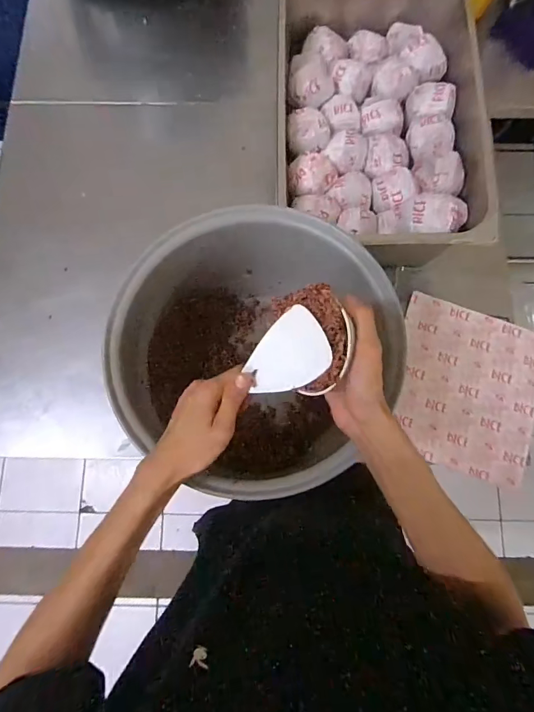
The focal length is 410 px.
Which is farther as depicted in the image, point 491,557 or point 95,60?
point 95,60

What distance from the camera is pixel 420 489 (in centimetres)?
37.3

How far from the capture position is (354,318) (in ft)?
1.24

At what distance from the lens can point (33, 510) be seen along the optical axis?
4.937 ft

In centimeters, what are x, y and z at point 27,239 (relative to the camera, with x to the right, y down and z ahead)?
(-41.6, -20.2, 70.8)

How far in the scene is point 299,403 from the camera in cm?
67.6

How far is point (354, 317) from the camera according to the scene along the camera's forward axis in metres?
0.38

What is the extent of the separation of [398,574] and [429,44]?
0.84 m

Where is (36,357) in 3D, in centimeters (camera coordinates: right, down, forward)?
(-40.1, 0.3, 70.7)

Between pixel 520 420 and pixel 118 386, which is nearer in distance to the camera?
pixel 118 386

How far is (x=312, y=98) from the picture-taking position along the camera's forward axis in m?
0.70

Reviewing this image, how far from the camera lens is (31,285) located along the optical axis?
2.313 feet

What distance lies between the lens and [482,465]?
66.3cm

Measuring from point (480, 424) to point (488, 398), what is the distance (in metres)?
0.05

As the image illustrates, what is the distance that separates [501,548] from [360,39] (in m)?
1.61

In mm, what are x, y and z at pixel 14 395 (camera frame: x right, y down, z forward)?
(-427, 67, 688)

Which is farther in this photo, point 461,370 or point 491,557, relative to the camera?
point 461,370

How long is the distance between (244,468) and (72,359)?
38.0 cm

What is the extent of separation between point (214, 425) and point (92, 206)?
0.61m

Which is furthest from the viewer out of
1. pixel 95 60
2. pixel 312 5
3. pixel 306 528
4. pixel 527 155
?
pixel 527 155

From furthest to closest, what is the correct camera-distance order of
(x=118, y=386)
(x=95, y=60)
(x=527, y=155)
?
1. (x=527, y=155)
2. (x=95, y=60)
3. (x=118, y=386)

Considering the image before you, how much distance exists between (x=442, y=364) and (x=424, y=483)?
1.240 feet

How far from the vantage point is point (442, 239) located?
0.60 meters
